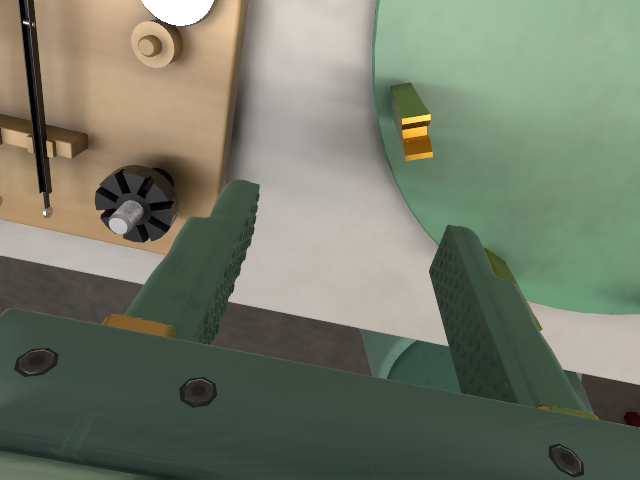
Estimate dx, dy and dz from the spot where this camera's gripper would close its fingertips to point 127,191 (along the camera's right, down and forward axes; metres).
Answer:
(-0.098, -0.019, 0.053)

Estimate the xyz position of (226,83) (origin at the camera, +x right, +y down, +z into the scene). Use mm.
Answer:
(-43, -72, 205)

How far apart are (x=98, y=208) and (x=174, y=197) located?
0.115 ft

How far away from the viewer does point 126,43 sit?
199mm

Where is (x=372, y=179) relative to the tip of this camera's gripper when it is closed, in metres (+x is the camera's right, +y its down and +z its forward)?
(0.019, -0.029, 0.092)

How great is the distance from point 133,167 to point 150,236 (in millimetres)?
33

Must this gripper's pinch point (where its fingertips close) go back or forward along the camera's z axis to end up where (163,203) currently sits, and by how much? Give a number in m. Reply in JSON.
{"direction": "forward", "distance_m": 0.058}

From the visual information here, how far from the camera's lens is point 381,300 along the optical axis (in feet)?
0.936

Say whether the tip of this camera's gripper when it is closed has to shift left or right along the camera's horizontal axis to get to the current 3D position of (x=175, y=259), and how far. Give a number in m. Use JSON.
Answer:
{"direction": "left", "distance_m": 0.042}

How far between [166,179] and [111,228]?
3.3 cm

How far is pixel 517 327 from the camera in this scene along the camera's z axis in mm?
106

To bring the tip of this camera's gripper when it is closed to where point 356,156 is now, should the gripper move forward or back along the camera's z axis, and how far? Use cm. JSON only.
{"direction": "forward", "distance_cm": 8.5}

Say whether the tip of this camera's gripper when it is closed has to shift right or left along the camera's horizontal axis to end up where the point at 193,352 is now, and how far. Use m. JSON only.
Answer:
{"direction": "left", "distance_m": 0.028}

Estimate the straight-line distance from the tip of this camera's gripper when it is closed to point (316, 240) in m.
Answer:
0.114

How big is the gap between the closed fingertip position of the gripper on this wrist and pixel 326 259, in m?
0.121

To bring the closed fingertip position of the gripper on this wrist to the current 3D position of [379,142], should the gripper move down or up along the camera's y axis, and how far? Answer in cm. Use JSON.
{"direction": "up", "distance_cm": 4.7}

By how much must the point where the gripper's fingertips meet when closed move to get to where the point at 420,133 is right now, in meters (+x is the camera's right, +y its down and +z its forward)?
(0.029, -0.037, 0.019)

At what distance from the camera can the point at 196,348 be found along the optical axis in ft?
0.210

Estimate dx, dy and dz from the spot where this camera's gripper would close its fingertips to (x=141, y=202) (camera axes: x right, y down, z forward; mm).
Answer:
(-92, -13, 53)

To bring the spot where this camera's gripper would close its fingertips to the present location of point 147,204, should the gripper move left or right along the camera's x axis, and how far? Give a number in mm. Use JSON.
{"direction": "left", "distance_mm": 89}
